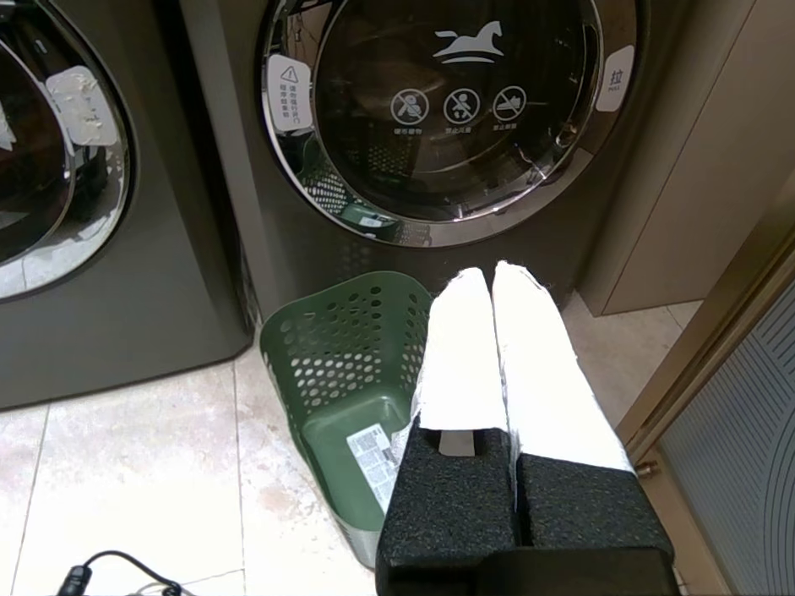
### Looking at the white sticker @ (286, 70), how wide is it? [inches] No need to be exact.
2 in or so.

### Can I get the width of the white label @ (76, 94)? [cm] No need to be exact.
6 cm or so.

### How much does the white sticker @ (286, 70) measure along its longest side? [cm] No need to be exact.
It comes to about 9 cm.

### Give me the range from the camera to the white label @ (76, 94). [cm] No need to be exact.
Around 64 cm.

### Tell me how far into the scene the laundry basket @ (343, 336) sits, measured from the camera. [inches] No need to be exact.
The camera is 37 in from the laundry basket @ (343, 336).

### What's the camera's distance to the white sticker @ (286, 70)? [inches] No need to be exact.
It's about 26 in away.

